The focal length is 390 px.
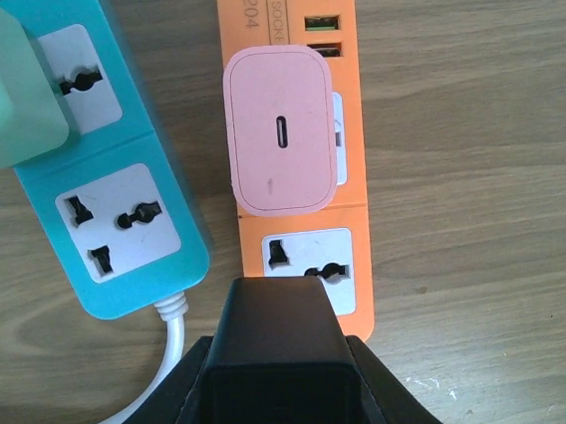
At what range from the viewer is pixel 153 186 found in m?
0.136

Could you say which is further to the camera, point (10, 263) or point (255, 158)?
point (10, 263)

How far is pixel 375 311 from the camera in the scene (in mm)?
185

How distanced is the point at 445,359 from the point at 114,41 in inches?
7.86

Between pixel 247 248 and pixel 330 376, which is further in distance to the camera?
pixel 247 248

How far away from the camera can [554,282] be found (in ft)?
0.647

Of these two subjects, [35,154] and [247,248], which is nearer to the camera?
[35,154]

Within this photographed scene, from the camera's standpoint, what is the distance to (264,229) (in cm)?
14.3

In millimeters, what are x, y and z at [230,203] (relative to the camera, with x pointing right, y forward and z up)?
(-23, 171, 4)

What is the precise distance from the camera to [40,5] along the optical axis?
12.7 centimetres

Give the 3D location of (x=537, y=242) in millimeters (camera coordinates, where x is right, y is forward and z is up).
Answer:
(126, 194, -15)

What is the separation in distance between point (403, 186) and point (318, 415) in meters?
0.131

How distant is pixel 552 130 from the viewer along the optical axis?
0.622 feet

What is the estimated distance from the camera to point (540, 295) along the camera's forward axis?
197 mm

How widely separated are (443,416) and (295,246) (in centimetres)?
12.9

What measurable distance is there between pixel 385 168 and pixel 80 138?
125 millimetres

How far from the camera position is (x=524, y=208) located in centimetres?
19.1

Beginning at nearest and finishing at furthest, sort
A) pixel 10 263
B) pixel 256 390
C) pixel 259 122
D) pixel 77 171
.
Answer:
pixel 256 390
pixel 259 122
pixel 77 171
pixel 10 263

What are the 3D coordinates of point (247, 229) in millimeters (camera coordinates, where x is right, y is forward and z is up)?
(-13, 142, -6)

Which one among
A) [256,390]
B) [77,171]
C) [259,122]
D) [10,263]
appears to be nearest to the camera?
[256,390]

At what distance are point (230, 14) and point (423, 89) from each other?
9.3 cm

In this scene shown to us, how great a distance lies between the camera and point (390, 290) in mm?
185

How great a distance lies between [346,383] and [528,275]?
0.167 meters
